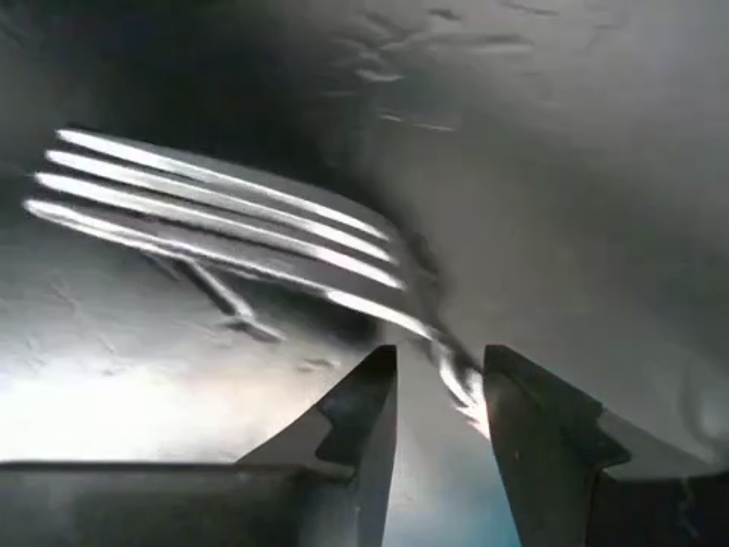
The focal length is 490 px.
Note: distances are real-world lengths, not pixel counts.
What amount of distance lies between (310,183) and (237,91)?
18mm

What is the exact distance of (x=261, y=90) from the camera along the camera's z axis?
6.9cm

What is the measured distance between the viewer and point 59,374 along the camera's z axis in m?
0.08

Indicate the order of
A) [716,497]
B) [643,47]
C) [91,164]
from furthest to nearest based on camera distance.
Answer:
[643,47], [91,164], [716,497]

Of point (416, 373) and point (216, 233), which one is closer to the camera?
point (216, 233)

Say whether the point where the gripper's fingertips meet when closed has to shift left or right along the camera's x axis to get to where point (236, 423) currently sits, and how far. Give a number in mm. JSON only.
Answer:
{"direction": "left", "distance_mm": 43}

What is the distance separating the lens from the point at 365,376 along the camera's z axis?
0.282ft

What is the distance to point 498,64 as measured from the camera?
80 mm

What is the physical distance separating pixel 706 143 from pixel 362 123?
92mm

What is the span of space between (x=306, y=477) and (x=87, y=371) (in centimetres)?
6.2

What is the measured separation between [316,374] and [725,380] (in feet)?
0.69

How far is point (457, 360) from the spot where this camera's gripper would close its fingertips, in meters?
0.01

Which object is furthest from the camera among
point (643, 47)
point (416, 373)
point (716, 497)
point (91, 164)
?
point (416, 373)

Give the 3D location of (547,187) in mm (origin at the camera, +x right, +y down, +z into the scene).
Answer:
(38, -18, 101)

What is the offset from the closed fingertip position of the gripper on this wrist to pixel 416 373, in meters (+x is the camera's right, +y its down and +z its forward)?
(-0.004, 0.004, 0.010)

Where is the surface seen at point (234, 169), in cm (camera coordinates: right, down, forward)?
(-1.9, -1.5, 7.4)

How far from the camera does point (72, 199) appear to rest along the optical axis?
67mm

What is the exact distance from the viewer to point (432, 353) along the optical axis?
4.58 inches

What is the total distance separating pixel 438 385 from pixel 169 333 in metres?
0.07

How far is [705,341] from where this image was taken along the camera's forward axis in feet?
0.59

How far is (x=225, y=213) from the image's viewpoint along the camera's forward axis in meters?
0.08

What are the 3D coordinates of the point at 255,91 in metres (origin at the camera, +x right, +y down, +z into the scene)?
(-0.015, -0.025, 0.068)

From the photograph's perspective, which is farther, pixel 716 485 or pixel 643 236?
pixel 643 236

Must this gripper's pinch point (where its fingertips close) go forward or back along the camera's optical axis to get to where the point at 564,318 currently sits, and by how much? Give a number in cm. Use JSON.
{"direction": "forward", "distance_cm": 2.3}

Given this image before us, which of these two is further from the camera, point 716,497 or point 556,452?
point 556,452

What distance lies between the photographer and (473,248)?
0.10 metres

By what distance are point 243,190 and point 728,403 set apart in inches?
10.53
